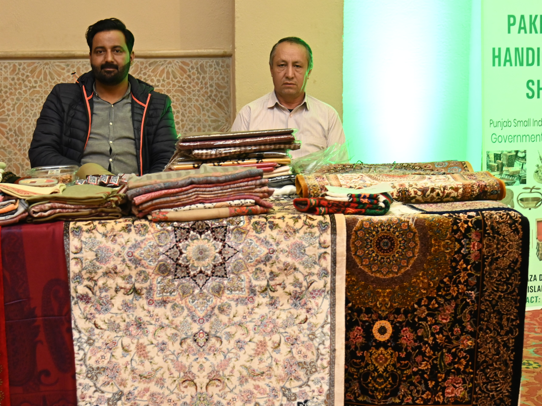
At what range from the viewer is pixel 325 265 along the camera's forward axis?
231 cm

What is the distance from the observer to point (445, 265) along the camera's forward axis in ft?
7.73

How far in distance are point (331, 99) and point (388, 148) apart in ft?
1.87

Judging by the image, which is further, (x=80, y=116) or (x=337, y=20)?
(x=337, y=20)

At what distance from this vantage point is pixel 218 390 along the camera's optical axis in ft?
7.55

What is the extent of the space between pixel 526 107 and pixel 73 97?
261 centimetres

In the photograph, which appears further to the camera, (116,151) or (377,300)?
(116,151)

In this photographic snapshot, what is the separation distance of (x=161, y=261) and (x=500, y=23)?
119 inches

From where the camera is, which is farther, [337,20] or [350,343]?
[337,20]

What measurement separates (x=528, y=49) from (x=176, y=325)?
10.2 ft

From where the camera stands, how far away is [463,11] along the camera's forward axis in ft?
16.8

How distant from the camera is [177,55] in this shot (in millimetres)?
5140

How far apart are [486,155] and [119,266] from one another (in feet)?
9.37

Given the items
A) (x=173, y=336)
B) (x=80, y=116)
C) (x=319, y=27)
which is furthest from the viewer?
(x=319, y=27)

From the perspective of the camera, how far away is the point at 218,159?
2.70 m

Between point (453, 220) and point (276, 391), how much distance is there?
0.76m

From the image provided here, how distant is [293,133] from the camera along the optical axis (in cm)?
287

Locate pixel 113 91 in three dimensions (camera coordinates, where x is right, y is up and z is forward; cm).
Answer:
(-82, 58, 384)

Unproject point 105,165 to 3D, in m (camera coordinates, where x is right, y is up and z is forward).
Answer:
(-0.85, 0.20, 3.78)

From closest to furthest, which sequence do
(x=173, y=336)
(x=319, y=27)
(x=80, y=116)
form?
(x=173, y=336) → (x=80, y=116) → (x=319, y=27)

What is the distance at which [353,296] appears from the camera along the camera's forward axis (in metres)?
2.36

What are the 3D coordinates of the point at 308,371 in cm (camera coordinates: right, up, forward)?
(12, -52, 233)

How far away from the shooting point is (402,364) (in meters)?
2.37
